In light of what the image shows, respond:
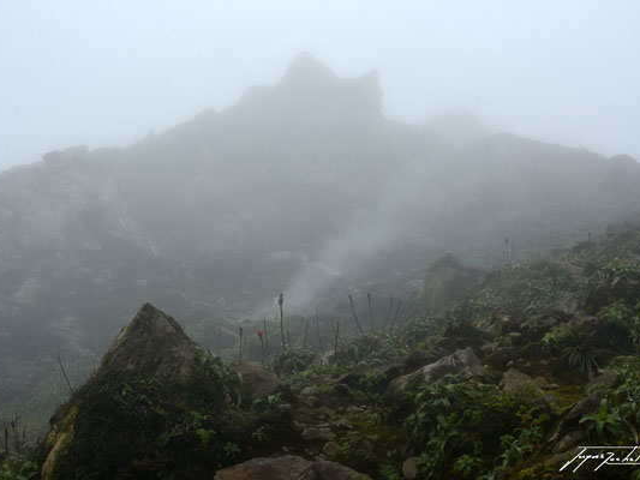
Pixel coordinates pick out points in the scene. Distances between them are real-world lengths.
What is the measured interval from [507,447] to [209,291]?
1540 inches

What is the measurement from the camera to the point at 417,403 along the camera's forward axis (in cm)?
623

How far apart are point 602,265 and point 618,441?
1607 centimetres

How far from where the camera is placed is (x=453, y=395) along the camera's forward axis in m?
5.68

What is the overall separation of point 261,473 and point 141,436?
1.46 m

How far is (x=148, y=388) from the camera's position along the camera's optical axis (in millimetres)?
5771

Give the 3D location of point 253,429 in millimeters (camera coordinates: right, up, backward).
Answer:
(-870, -2495, -5918)

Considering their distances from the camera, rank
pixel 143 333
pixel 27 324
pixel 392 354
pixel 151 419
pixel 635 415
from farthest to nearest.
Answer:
pixel 27 324
pixel 392 354
pixel 143 333
pixel 151 419
pixel 635 415

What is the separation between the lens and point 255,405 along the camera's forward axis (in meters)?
6.89

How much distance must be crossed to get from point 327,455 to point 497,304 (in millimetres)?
13160

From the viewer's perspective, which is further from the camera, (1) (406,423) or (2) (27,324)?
(2) (27,324)

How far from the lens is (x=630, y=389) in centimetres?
438

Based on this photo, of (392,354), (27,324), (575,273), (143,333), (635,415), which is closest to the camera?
(635,415)

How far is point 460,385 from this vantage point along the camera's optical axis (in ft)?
19.2

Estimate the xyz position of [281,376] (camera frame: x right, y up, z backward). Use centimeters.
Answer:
(-98, -349, -1148)

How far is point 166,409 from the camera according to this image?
560 centimetres

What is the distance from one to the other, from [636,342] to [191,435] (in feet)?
24.0

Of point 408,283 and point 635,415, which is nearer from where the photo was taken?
point 635,415

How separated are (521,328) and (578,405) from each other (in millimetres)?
5535

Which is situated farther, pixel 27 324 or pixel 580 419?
pixel 27 324

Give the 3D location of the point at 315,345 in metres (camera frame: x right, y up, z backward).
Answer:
(-0.24, -5.25, -22.38)

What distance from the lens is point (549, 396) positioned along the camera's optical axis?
510 centimetres

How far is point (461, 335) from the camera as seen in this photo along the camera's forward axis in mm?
10312
